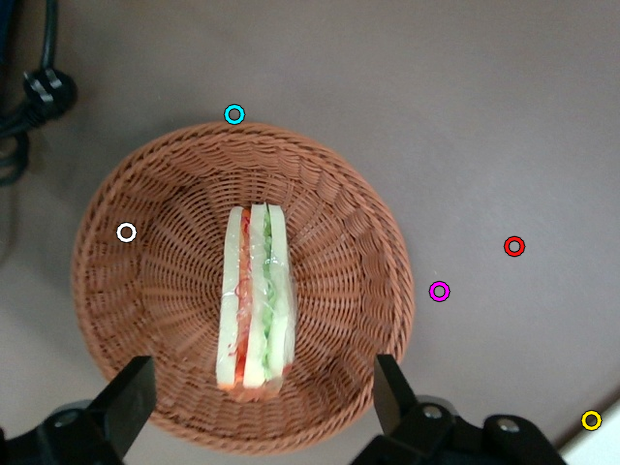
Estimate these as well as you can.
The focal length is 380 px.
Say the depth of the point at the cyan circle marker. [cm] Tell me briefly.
I'd say 34.1 cm.
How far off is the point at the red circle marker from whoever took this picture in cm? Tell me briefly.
Its depth is about 34.3 cm.
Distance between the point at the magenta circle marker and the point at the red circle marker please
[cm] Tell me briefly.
About 7.9 cm.
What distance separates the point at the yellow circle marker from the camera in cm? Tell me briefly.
I'd estimate 36.7 cm.
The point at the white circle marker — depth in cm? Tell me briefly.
33.7 cm from the camera.
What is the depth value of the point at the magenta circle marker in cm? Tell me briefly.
Maybe 35.5 cm.
